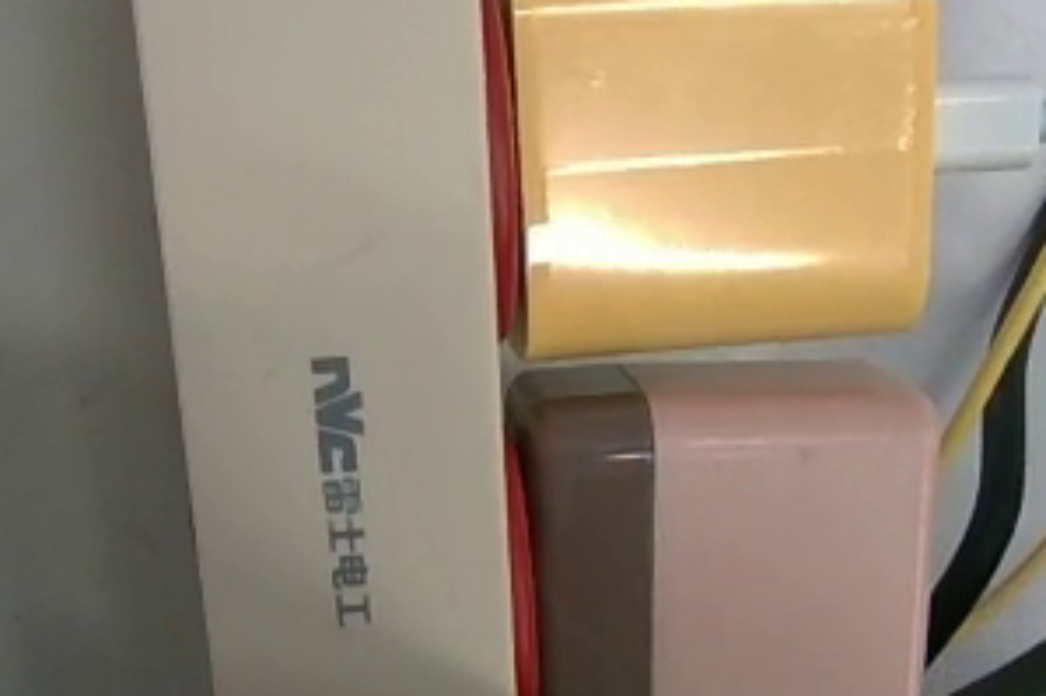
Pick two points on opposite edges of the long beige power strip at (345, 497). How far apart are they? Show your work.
Real size ≈ 2.7 cm
Opposite edges: (198, 507), (501, 488)
Size in pixels = √((501 - 198)² + (507 - 488)²) = 304 px
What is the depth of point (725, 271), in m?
0.133
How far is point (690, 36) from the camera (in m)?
0.126
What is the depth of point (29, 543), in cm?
15.1
